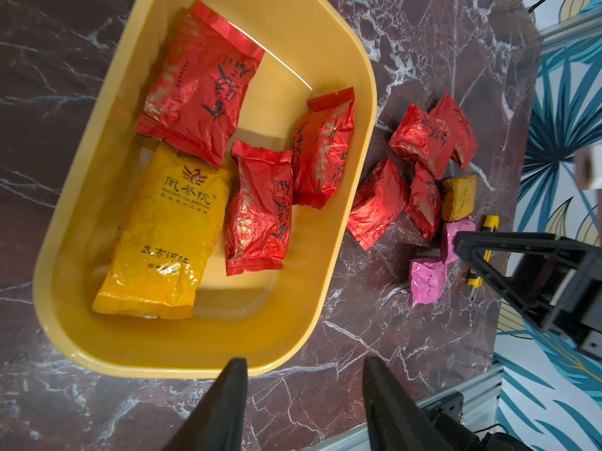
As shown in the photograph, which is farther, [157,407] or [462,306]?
[462,306]

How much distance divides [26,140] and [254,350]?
0.19m

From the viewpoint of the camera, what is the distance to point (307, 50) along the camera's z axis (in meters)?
0.21

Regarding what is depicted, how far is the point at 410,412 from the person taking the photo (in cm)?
6.6

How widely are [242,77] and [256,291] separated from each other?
165 mm

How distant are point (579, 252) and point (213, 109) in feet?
0.88

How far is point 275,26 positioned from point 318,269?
0.598 feet

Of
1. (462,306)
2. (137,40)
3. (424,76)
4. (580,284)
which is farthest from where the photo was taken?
(462,306)

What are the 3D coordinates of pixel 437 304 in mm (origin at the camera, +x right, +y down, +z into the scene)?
(228, 124, 419)

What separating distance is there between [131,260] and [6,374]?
0.10 metres

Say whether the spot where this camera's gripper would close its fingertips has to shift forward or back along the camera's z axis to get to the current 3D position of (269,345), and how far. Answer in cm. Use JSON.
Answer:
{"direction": "forward", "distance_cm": 9.7}

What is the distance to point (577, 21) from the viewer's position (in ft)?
1.77

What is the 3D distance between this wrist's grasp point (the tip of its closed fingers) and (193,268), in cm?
10.1

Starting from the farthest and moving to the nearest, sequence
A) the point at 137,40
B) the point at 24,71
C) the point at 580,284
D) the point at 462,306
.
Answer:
the point at 462,306 → the point at 580,284 → the point at 24,71 → the point at 137,40

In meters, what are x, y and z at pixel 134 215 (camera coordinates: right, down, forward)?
(-0.099, -0.006, 0.153)

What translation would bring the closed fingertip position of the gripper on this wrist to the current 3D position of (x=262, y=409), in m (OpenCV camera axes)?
(-0.040, 0.123, 0.159)

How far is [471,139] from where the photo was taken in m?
0.37

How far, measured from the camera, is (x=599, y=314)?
0.532ft

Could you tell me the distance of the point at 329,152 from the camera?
0.668ft

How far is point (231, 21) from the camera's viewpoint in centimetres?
19.6

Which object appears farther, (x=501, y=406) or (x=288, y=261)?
(x=501, y=406)

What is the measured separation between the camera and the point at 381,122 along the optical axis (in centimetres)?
30.7

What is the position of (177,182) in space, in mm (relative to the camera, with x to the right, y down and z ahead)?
(-80, -26, 165)

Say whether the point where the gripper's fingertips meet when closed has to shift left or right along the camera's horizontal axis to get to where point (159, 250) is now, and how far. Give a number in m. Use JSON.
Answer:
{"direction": "left", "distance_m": 0.087}

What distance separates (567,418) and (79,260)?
0.84 m

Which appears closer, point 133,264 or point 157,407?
point 133,264

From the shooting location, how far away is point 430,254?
15.50 inches
